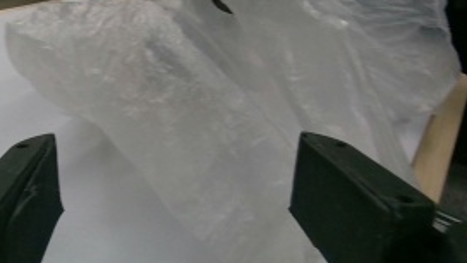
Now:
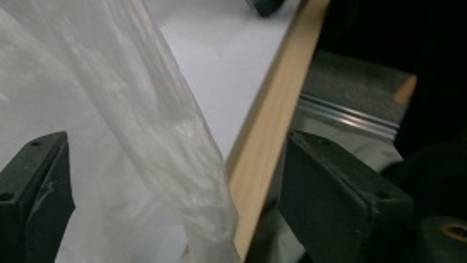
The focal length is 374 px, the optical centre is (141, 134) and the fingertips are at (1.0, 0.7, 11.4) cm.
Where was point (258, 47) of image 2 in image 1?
[404, 131]
